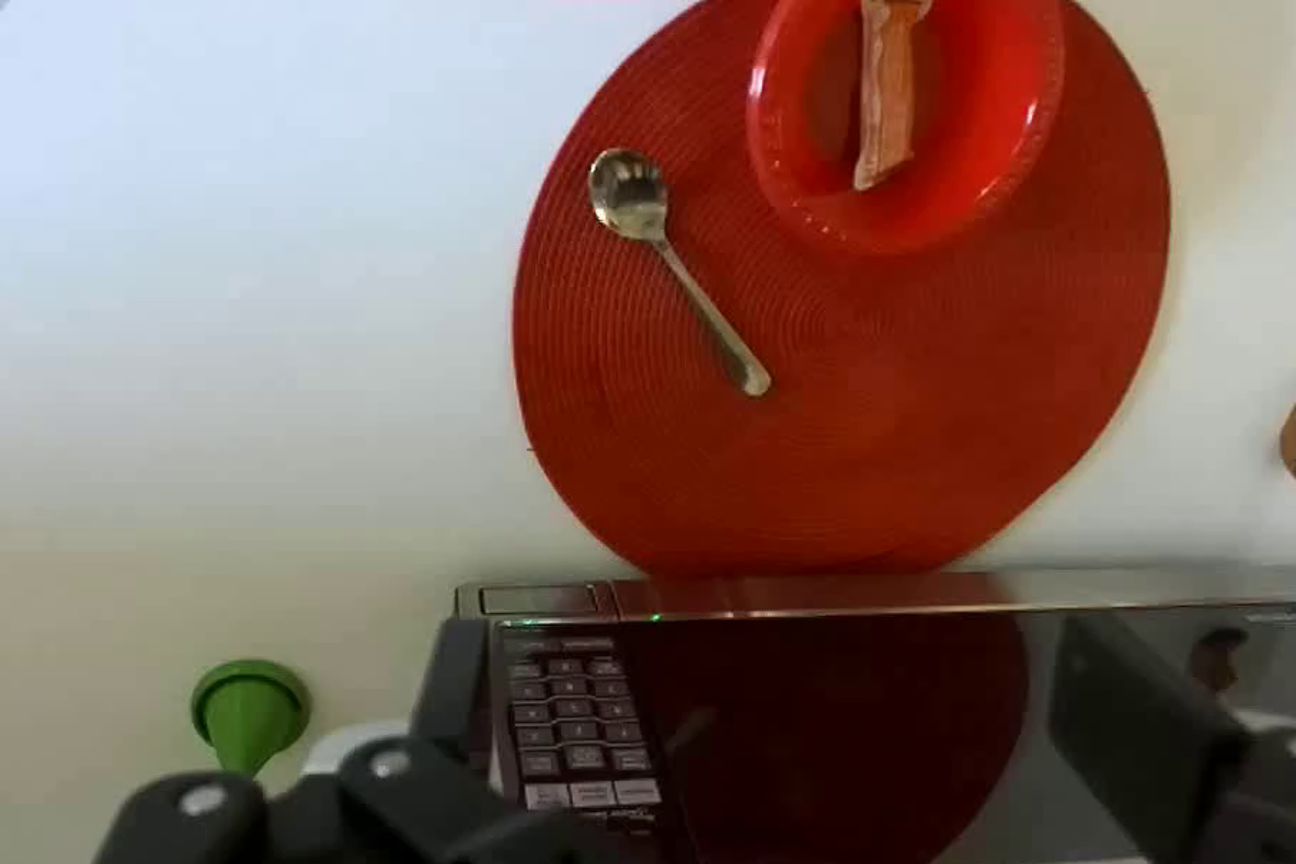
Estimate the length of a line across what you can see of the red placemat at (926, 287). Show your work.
Physical size ≈ 36.2 cm
Edge pixels: (515, 287), (1161, 287)
Size in pixels = 1161 - 515 = 646 px
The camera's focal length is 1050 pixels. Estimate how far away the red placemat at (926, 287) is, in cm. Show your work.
Depth = focal length * physical size / size in pixels = 1050 * 36.2 / 646 = 58.8 cm
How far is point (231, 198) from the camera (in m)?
0.514
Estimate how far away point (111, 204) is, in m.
0.509
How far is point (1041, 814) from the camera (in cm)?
47.9
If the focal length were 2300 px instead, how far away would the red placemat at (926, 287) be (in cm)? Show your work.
Depth = focal length * physical size / size in pixels = 2300 * 36.2 / 646 = 128.9 cm
